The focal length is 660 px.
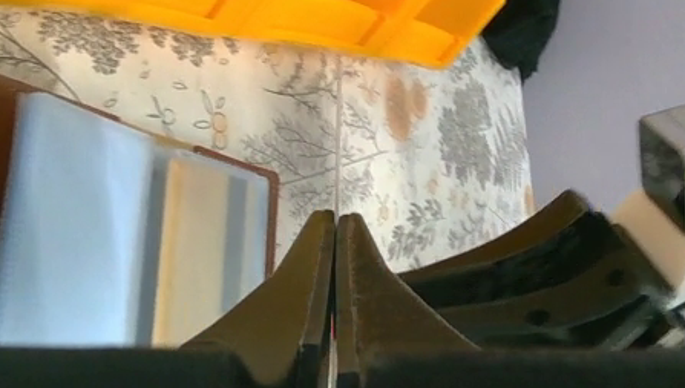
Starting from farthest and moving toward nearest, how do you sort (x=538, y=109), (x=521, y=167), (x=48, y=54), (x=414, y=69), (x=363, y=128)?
(x=538, y=109) > (x=521, y=167) > (x=414, y=69) > (x=363, y=128) > (x=48, y=54)

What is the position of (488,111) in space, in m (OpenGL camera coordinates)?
(0.146, 0.083, -0.653)

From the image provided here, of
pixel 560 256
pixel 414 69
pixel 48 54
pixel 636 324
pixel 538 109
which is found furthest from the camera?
pixel 538 109

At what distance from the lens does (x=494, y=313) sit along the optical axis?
264 mm

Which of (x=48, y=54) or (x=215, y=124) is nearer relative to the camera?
(x=48, y=54)

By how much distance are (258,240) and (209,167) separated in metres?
0.044

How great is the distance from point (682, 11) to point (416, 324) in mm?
815

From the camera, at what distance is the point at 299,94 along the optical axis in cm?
35.1

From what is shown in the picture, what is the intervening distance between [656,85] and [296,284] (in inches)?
31.54

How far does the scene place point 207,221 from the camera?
10.43 inches

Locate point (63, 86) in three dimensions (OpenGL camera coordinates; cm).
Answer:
(-9.4, 3.6, -22.0)

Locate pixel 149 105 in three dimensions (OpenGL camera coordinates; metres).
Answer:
(-0.075, 0.035, -0.255)

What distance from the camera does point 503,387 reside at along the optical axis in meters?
0.033

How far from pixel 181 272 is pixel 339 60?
18.6cm

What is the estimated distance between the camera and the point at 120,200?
0.224 metres

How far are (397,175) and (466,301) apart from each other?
175 mm

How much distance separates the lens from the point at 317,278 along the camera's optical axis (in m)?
0.102

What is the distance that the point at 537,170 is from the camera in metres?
0.867

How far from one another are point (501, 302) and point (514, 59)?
0.473 meters

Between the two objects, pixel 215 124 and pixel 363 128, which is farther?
pixel 363 128

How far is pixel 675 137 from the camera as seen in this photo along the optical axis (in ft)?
0.838

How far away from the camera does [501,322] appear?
260 millimetres

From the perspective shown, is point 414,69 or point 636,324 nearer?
point 636,324
